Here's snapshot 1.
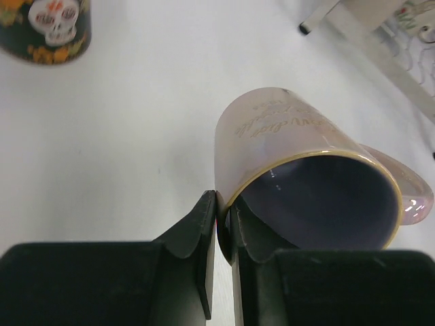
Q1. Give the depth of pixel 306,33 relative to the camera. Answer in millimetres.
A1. Approx. 481mm.

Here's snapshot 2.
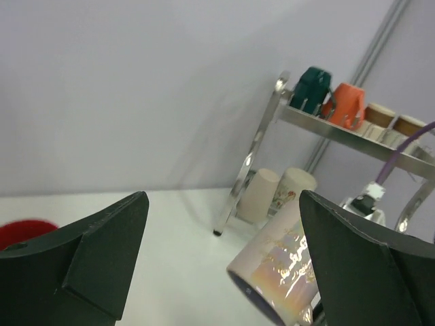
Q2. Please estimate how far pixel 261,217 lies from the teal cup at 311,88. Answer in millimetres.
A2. Approx. 353mm.

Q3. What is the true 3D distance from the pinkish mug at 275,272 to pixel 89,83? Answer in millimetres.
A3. Approx. 507mm.

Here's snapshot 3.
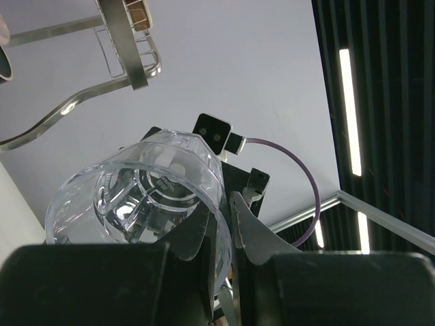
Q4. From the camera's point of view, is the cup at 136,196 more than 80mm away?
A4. Yes.

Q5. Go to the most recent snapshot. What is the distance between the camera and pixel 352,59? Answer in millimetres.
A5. Approx. 2083mm.

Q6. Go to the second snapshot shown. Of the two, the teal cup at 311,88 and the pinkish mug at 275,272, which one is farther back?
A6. The teal cup.

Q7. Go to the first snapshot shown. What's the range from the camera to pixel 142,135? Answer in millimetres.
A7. Approx. 312mm.

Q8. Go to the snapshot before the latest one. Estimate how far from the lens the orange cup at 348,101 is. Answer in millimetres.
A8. Approx. 620mm.

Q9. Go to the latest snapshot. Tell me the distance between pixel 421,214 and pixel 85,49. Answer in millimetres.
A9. Approx. 2580mm.

